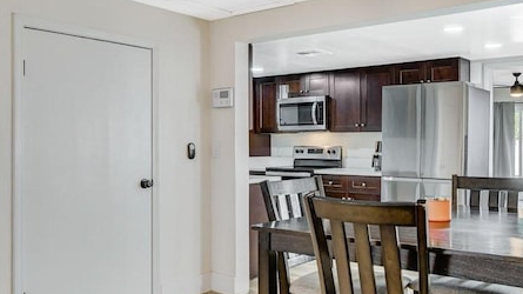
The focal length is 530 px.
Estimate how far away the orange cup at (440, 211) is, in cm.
229.1
